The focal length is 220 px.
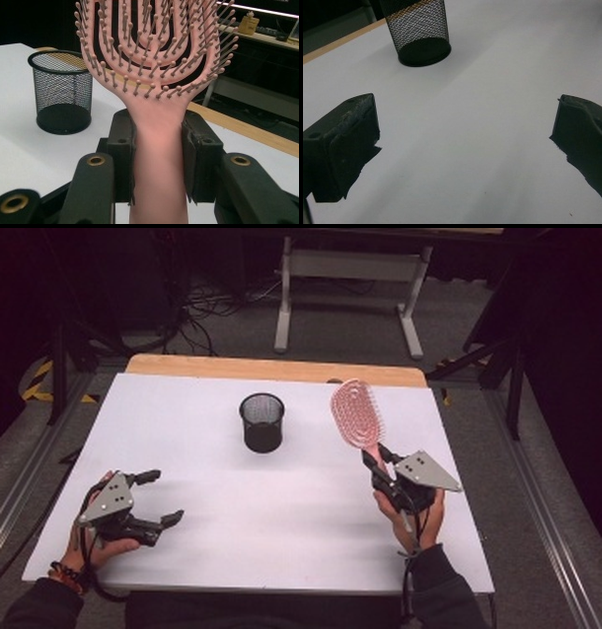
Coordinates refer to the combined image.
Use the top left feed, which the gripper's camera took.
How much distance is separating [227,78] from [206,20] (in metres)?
1.673

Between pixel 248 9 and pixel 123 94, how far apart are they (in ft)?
5.227

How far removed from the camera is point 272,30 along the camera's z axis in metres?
1.332

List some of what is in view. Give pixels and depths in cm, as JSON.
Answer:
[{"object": "pink handle", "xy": [158, 157], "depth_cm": 8.8}]

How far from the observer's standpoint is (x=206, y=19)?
3.56 inches

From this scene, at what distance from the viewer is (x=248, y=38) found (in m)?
1.009

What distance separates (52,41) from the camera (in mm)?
1335

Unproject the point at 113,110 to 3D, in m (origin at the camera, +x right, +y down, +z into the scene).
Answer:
(-0.067, -0.004, 0.391)

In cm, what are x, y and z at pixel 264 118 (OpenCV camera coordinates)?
(102.7, 6.3, 198.9)

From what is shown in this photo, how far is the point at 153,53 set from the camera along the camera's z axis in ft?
0.284

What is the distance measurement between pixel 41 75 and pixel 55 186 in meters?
0.136

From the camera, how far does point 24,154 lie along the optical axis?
0.258 metres

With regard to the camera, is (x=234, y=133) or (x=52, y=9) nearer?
(x=234, y=133)

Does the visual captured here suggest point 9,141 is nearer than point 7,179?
No

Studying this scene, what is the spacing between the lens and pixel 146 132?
0.089 m

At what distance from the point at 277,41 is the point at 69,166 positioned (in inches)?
45.16

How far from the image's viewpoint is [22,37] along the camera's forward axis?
3.868 ft

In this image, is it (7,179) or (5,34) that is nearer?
(7,179)
